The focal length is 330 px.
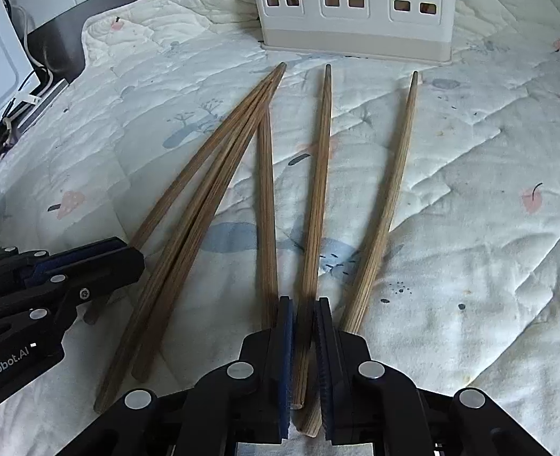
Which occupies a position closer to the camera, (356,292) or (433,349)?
(433,349)

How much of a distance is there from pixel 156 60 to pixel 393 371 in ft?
1.347

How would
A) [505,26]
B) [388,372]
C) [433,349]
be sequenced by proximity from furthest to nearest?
1. [505,26]
2. [433,349]
3. [388,372]

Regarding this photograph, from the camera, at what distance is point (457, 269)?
124 millimetres

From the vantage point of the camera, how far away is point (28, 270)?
12.4 cm

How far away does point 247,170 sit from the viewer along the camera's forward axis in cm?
18.6

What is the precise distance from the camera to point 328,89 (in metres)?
0.225

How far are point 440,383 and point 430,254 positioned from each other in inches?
2.20

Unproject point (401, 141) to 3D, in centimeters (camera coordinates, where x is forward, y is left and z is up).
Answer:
(17.7, -7.0, 5.0)

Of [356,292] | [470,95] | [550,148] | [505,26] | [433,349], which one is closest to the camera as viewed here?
[433,349]

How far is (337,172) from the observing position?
0.567 feet

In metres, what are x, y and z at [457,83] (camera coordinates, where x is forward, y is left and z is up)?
(0.215, -0.140, 0.115)

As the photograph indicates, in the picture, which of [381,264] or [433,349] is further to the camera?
[381,264]

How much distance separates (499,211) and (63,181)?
30.0 cm

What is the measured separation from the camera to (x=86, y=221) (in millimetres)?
188

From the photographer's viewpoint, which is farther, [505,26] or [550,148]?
[505,26]

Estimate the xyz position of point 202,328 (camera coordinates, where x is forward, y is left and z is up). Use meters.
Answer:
(0.132, 0.033, -0.042)

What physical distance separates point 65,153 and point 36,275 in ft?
0.602

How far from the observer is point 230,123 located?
0.720 feet

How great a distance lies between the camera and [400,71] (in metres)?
0.238

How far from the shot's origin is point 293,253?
14.7 cm

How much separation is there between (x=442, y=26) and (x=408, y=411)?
0.927ft

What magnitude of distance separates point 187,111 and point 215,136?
0.056 m
